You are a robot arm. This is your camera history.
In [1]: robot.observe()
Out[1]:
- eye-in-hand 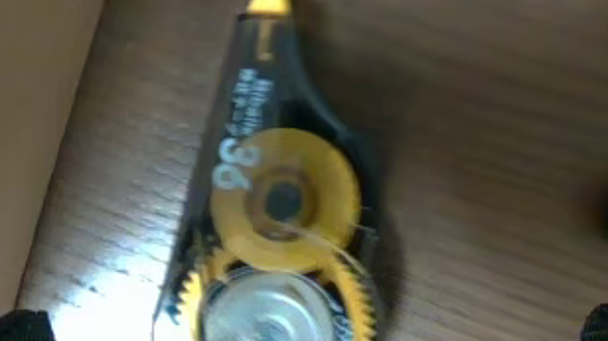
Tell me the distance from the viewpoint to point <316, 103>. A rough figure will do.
13cm
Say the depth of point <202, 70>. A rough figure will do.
14cm
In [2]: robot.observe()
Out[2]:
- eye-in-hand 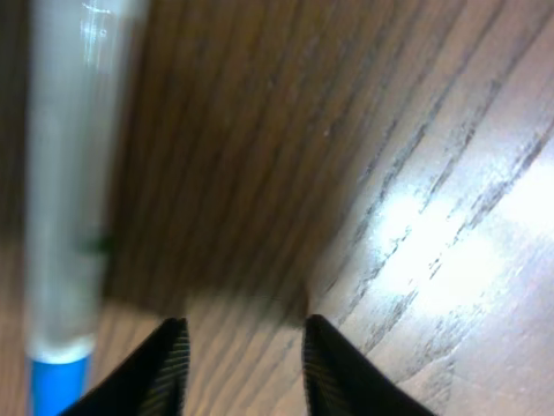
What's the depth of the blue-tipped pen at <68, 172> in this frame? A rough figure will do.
9cm
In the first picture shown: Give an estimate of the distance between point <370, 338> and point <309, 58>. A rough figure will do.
6cm
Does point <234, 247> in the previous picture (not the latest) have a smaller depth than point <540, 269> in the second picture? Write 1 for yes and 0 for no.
0
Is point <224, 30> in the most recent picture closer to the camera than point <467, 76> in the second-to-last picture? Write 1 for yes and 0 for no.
1
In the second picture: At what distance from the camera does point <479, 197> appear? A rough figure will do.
9cm
